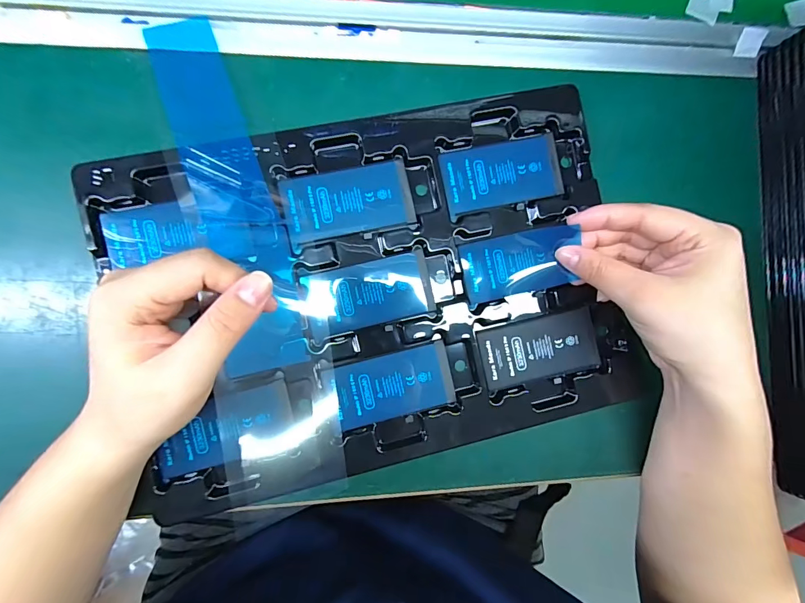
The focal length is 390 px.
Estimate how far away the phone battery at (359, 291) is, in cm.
26.6
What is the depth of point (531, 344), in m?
0.275
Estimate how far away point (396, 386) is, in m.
0.262
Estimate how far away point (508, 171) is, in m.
0.271
